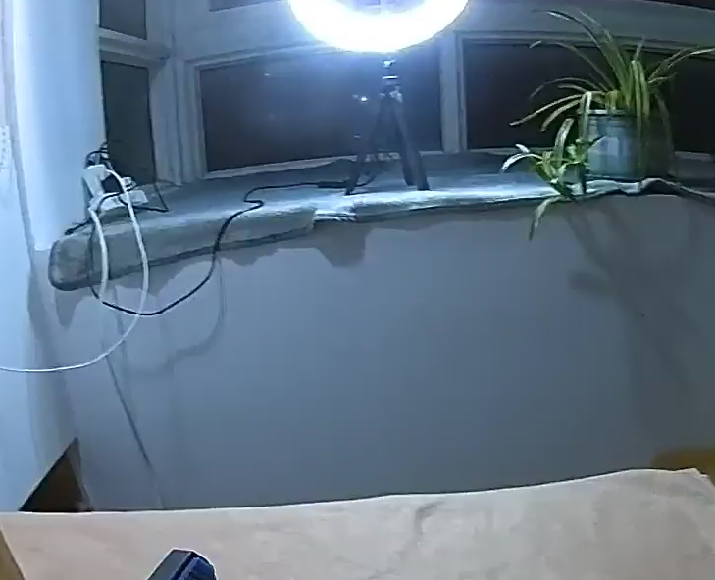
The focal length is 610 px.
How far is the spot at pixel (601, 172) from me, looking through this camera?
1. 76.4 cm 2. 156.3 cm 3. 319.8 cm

1

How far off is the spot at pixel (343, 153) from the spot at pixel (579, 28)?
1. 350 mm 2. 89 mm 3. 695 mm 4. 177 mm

3

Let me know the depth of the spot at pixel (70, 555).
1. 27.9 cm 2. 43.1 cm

2

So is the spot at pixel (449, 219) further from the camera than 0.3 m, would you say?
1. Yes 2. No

1

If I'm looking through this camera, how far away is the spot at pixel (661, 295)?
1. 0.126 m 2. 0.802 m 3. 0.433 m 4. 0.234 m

2

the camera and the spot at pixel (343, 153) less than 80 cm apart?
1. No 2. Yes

1

